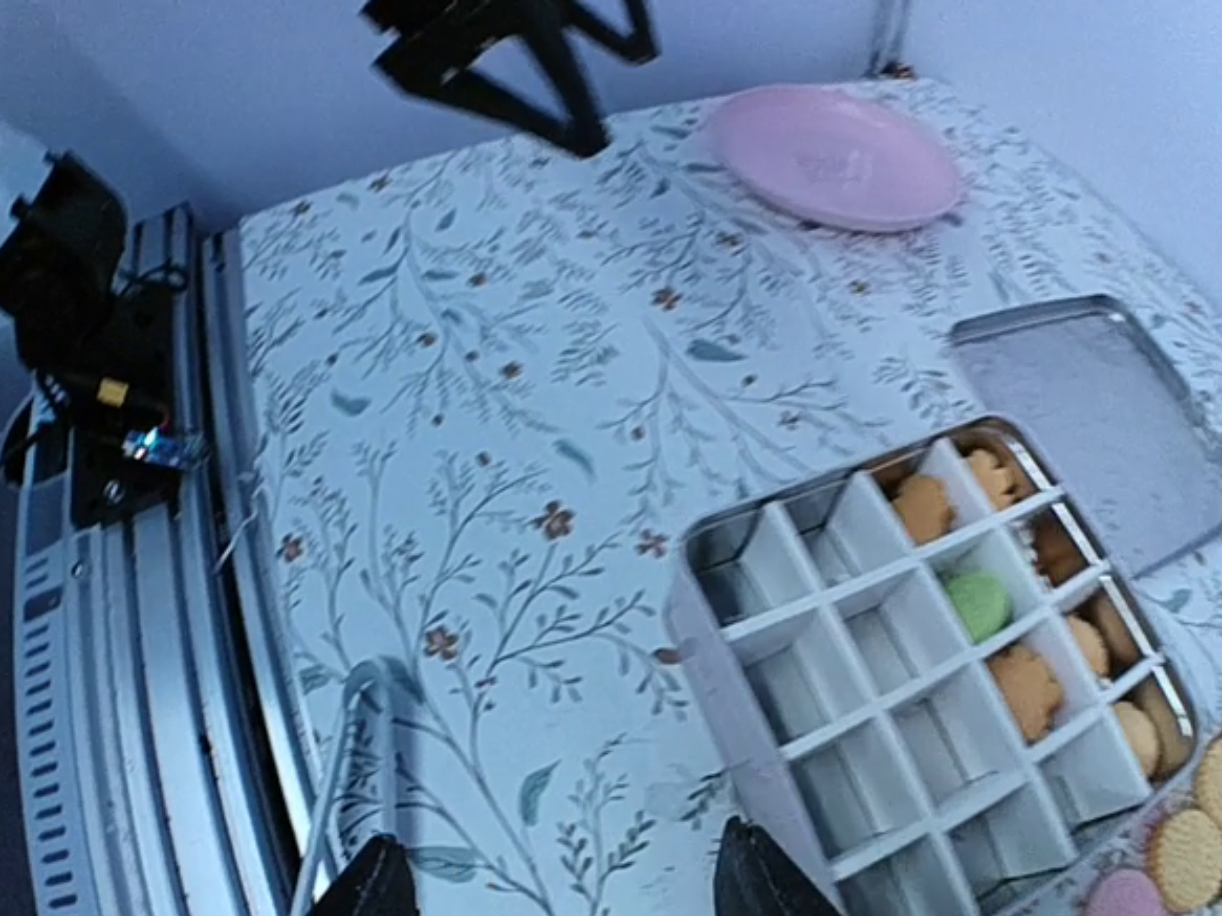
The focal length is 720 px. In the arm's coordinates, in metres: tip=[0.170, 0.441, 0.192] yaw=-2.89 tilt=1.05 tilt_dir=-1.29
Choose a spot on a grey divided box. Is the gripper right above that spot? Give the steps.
Grey divided box: at (877, 753)
Going straight down, the gripper lands at: (590, 907)
Error right in the image ≈ 0.105 m
Error up in the image ≈ 0.042 m
Image right, in the arm's axes = (cos(yaw), sin(yaw)) = (cos(-2.89), sin(-2.89)) = (-0.969, -0.249)
Image up, in the arm's axes = (-sin(yaw), cos(yaw)) = (0.249, -0.969)
Move = error right × image right + error up × image up = 0.105 × (-0.969, -0.249) + 0.042 × (0.249, -0.969) = (-0.091, -0.067) m
Target = tip + move = (0.170, 0.441) + (-0.091, -0.067) = (0.079, 0.374) m
Distance to move = √((-0.091)² + (-0.067)²) = 0.113 m
Lined up (within 0.02 m)? 0.113 ≥ 0.02, so no
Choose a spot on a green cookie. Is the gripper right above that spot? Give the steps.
Green cookie: at (979, 596)
Going straight down, the gripper lands at: (590, 907)
Error right in the image ≈ 0.165 m
Error up in the image ≈ 0.099 m
Image right, in the arm's axes = (cos(yaw), sin(yaw)) = (cos(-2.89), sin(-2.89)) = (-0.969, -0.249)
Image up, in the arm's axes = (-sin(yaw), cos(yaw)) = (0.249, -0.969)
Move = error right × image right + error up × image up = 0.165 × (-0.969, -0.249) + 0.099 × (0.249, -0.969) = (-0.135, -0.137) m
Target = tip + move = (0.170, 0.441) + (-0.135, -0.137) = (0.035, 0.304) m
Distance to move = √((-0.135)² + (-0.137)²) = 0.192 m
Lined up (within 0.02 m)? 0.192 ≥ 0.02, so no
